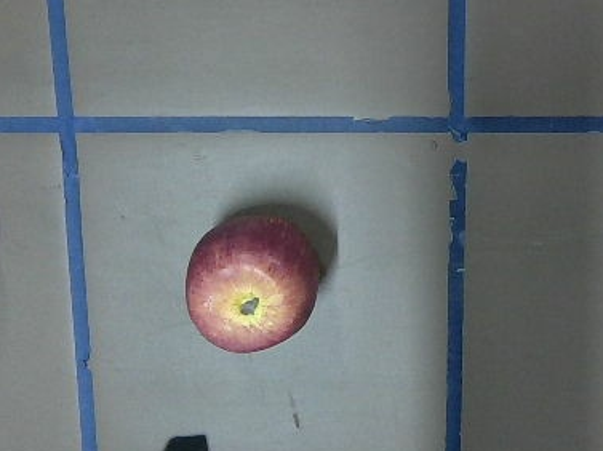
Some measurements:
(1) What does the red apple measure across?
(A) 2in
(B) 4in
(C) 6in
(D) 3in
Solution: D
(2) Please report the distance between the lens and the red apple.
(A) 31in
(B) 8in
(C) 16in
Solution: C
